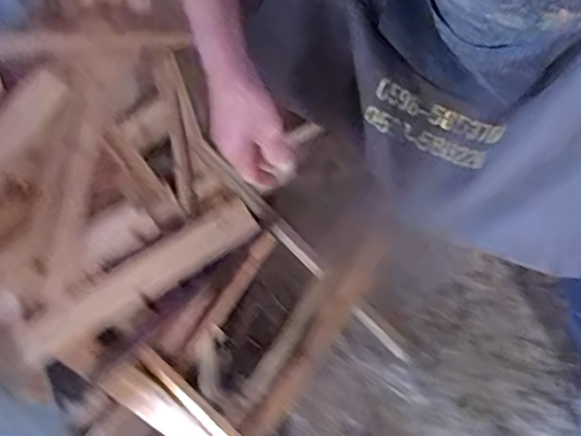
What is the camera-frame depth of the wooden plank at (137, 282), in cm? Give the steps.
Opposite edges: (20, 351), (249, 213)
Real span parallel to the image plane ≈ 39.5 cm
Span in pixels = √((249 - 20)² + (351 - 213)²) = 267 px
Focal length ≈ 570 px
Depth = focal length · real span / span in pixels = 570 · 39.5 / 267 = 84.3 cm
